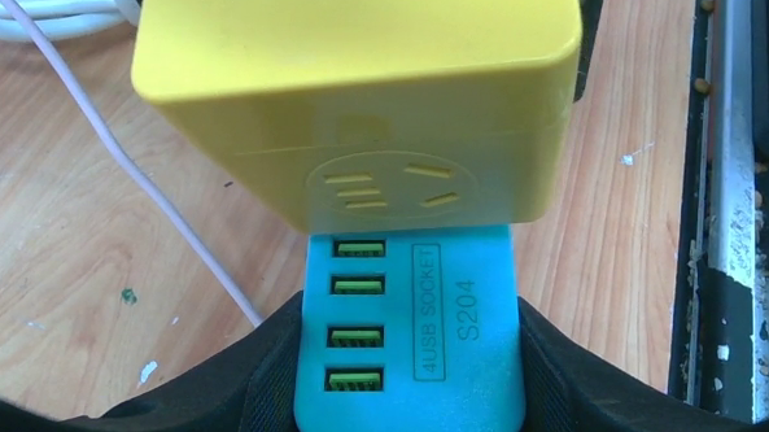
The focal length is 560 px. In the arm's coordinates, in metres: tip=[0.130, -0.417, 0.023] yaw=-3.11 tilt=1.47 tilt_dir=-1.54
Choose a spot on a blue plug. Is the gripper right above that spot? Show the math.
Blue plug: at (407, 379)
Where the gripper would land: (417, 304)
Error right in the image ≈ -0.001 m
Error up in the image ≈ -0.028 m
Image right, in the arm's axes = (cos(yaw), sin(yaw)) = (cos(-3.11), sin(-3.11)) = (-1.000, -0.032)
Image up, in the arm's axes = (-sin(yaw), cos(yaw)) = (0.032, -1.000)
Move = error right * image right + error up * image up = -0.001 * (-1.000, -0.032) + (-0.028) * (0.032, -1.000) = (0.000, 0.028) m
Goal = tip + move = (0.130, -0.417) + (0.000, 0.028) = (0.130, -0.389) m
Distance to move = sqrt(0.000^2 + 0.028^2) = 0.028 m
Lined up (within 0.02 m)? 0.028 >= 0.02, so no
